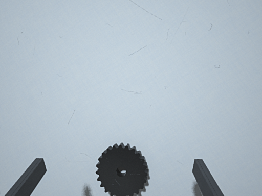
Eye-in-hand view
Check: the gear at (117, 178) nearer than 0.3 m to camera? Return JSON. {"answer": true}
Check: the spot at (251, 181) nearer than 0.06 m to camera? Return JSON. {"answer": false}
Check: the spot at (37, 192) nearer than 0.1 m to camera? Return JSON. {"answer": false}
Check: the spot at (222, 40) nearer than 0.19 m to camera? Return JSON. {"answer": true}
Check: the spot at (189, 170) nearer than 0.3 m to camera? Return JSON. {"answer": true}
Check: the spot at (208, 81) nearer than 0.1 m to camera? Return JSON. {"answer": false}
